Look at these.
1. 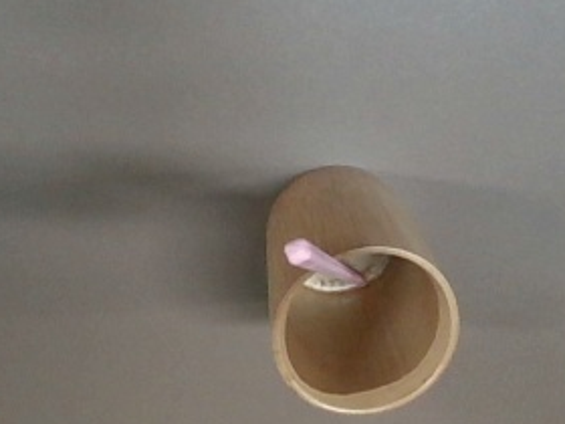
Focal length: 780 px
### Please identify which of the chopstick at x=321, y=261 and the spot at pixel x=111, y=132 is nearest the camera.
The chopstick at x=321, y=261 is closer to the camera.

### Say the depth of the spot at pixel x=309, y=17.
Looks like 41.3cm.

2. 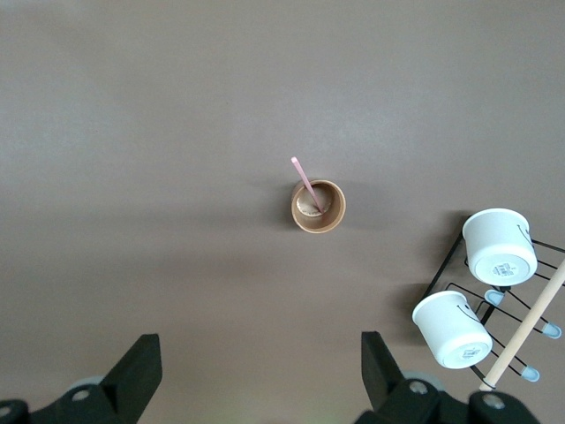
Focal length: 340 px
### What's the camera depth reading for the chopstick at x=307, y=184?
Roughly 50.7cm from the viewpoint.

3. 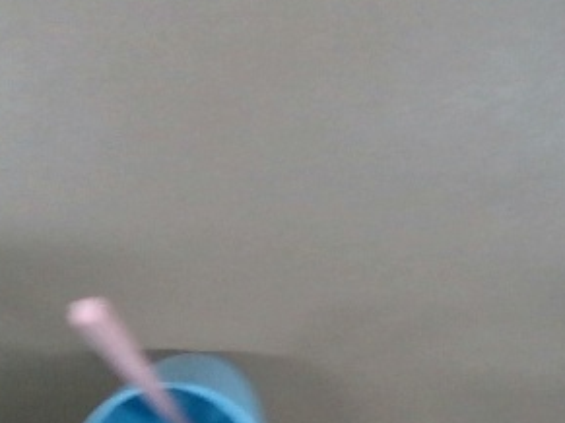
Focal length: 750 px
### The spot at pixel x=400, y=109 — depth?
It's roughly 40.0cm from the lens.

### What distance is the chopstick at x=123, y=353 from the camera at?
Estimated at 28.0cm.

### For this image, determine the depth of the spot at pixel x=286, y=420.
It's about 40.8cm away.

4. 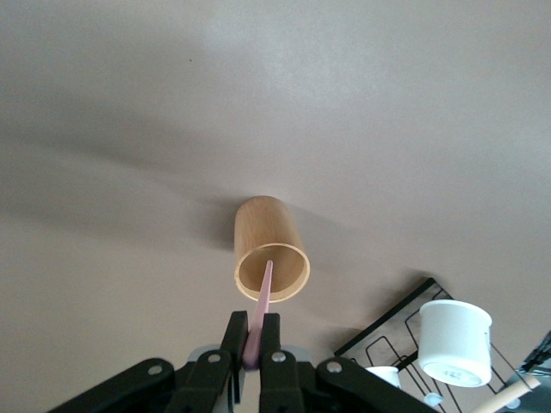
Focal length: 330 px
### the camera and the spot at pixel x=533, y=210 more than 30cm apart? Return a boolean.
true

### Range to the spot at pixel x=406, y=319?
Around 57.4cm.

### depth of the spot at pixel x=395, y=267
Estimated at 53.6cm.

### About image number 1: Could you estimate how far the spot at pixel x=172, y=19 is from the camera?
Around 41.0cm.

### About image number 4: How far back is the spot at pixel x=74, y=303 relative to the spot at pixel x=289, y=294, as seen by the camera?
by 11.6cm

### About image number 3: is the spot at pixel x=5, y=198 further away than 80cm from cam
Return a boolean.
false

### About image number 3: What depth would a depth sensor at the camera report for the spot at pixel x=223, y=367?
That's 38.4cm.

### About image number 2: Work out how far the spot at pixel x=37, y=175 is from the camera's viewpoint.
Roughly 63.2cm from the viewpoint.

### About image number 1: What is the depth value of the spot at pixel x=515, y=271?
46.6cm or so.

